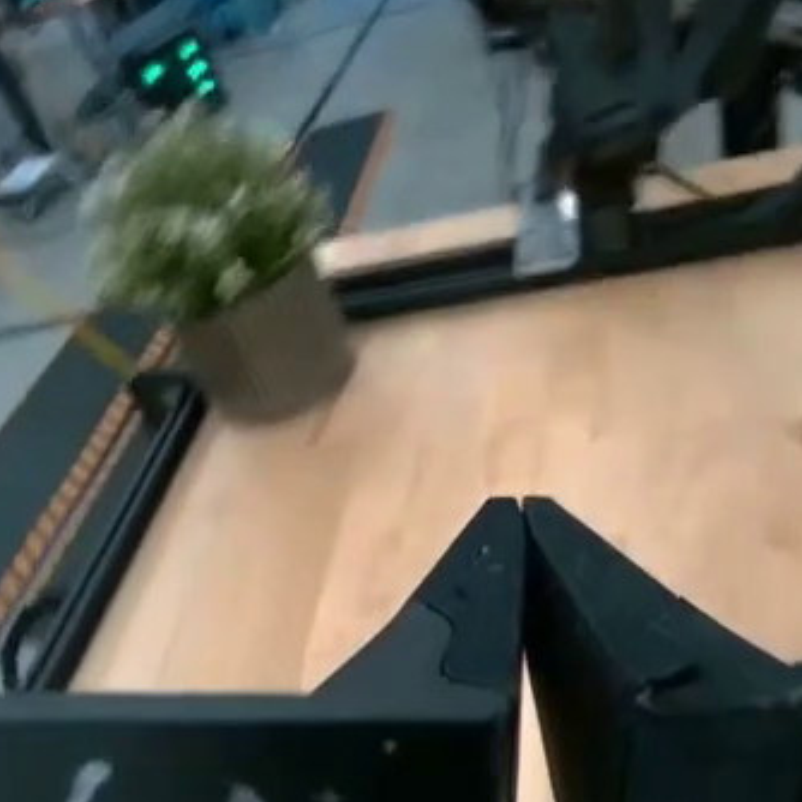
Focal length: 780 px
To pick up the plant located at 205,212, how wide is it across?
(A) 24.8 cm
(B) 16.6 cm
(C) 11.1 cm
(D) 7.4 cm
(B)
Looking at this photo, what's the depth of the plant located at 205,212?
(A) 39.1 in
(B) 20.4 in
(B)
